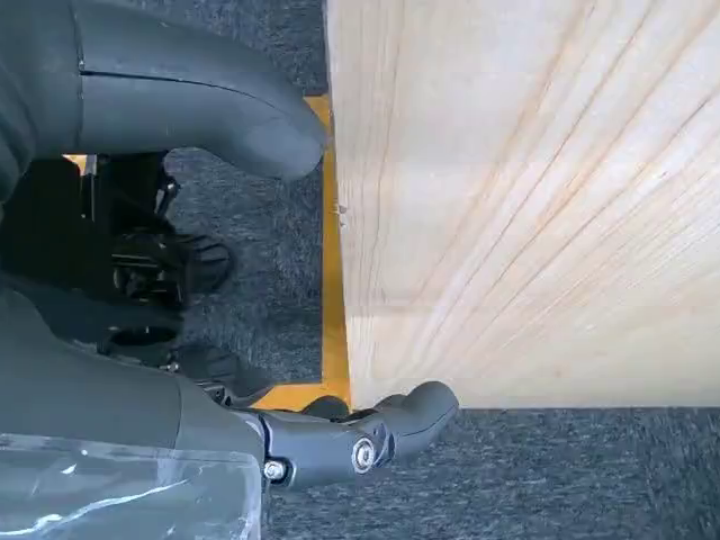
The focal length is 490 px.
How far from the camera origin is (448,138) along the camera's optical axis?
0.424 feet

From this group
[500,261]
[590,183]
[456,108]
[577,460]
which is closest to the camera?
[456,108]

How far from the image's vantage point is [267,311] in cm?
82.8

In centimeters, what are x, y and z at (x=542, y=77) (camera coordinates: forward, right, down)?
(11.0, 4.0, -4.3)

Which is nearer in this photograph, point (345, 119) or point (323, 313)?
point (345, 119)

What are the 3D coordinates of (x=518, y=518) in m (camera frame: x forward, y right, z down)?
(0.718, 0.229, 0.362)

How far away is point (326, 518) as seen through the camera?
0.72 m

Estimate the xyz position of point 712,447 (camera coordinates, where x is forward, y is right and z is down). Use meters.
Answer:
(0.759, 0.530, 0.267)

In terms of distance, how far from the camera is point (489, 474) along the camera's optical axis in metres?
0.74

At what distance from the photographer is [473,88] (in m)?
0.11

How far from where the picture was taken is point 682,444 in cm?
76.0

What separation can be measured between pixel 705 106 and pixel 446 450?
27.79 inches

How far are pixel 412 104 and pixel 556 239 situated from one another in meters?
0.10

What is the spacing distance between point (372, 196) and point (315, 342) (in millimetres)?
676

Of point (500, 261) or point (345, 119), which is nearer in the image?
point (345, 119)

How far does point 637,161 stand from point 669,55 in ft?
0.14

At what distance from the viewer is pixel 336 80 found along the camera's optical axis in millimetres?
110

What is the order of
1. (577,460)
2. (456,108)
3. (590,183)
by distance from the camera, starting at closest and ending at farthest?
(456,108)
(590,183)
(577,460)

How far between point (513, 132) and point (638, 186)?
0.178ft

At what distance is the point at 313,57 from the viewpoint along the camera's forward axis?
41.91 inches

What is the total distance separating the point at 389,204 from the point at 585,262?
10.3 cm

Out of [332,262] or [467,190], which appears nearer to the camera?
[467,190]

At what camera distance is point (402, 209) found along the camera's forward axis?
16.5 centimetres
